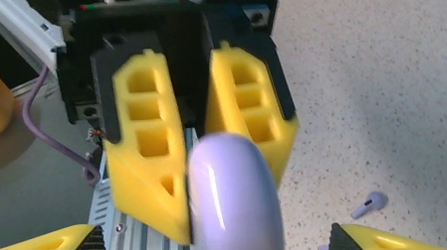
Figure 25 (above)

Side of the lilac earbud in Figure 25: right.
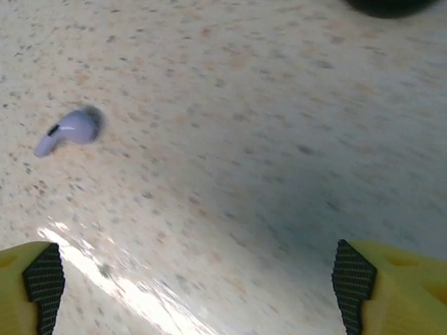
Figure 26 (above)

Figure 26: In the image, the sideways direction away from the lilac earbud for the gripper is right.
